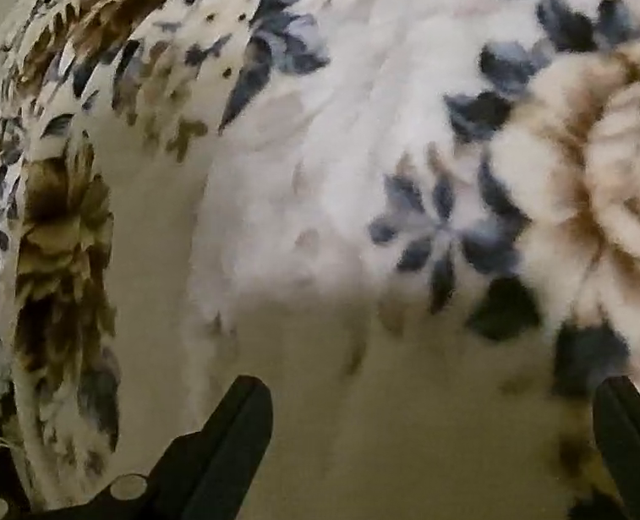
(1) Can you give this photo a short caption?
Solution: Dark gripper over flower-patterned fabric
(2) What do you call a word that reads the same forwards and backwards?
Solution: A palindrome
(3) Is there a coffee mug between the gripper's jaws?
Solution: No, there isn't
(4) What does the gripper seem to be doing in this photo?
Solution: Approaching or handling patterned fabric
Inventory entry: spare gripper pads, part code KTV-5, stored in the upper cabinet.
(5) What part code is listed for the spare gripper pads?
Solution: The spare gripper pads are listed under part code KTV-5.
(6) Which lies at the greater depth: the floral blanket at pixel 511,48 or point 273,175?
Solution: point 273,175
